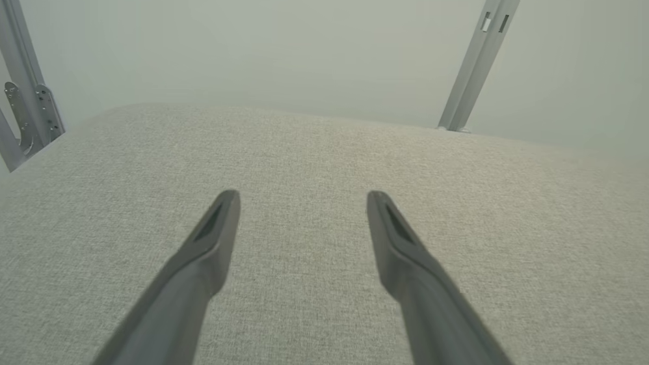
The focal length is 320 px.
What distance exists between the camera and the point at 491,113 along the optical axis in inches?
31.69

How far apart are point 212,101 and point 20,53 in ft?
1.473

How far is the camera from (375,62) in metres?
0.714

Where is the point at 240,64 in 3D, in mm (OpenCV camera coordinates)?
(-189, -269, 699)

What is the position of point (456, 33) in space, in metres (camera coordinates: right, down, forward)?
(0.280, -0.316, 0.689)

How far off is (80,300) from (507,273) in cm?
29.9

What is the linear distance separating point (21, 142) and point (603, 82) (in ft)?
4.711

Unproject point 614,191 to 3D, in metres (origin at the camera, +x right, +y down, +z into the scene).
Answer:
(0.335, 0.011, 0.381)

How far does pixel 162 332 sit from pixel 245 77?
0.727 m

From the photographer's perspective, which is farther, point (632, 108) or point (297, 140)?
point (632, 108)

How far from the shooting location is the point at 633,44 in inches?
28.15

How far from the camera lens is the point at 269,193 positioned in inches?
11.18

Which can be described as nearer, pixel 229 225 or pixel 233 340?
pixel 229 225

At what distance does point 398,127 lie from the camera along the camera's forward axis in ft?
1.524

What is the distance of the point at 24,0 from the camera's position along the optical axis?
587mm

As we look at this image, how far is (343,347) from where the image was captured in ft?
0.614

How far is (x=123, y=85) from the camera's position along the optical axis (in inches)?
27.91

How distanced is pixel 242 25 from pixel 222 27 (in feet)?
0.139

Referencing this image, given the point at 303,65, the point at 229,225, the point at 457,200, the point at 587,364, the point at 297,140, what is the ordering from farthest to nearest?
the point at 303,65
the point at 297,140
the point at 457,200
the point at 587,364
the point at 229,225

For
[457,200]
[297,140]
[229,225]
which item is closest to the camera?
[229,225]

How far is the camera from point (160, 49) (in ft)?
2.195

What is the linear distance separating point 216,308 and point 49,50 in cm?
82.1
